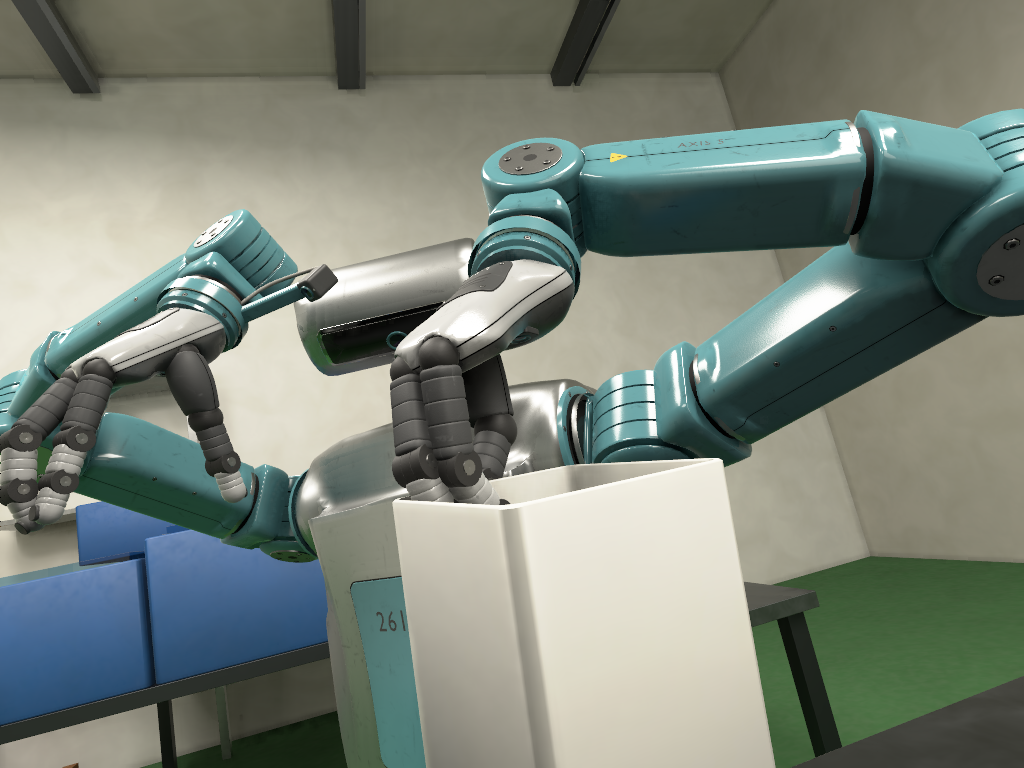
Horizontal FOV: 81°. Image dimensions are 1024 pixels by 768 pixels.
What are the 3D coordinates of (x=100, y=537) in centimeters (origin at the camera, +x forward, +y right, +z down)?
(300.2, -206.7, 77.1)

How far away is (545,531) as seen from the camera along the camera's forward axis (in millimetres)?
177

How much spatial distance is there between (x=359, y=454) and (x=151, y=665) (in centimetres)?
178.9

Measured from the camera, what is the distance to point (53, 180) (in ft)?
14.602

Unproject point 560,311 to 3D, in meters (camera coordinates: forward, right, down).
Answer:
(0.320, 0.026, -0.039)

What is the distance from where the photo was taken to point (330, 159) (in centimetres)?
501.0

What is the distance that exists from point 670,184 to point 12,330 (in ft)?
17.124

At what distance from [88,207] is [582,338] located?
12.950ft

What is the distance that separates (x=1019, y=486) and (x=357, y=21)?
5.766 m

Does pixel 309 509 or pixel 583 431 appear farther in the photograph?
pixel 309 509

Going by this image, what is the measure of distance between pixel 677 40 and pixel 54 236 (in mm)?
5530

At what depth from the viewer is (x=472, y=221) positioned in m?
5.183

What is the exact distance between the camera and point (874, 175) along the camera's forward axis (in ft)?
1.060

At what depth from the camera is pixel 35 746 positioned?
11.951ft

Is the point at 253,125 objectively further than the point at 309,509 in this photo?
Yes

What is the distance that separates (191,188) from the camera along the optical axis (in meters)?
4.678

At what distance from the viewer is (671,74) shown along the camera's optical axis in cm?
611.0

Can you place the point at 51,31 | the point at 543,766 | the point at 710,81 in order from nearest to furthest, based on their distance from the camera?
the point at 543,766 → the point at 51,31 → the point at 710,81

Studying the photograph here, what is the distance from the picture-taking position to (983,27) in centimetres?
382.4

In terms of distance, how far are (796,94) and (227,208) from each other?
4.968 metres

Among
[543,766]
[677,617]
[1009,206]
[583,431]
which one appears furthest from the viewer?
[583,431]

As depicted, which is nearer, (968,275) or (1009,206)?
(1009,206)

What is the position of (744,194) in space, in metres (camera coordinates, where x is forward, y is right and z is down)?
(0.339, 0.132, -0.107)
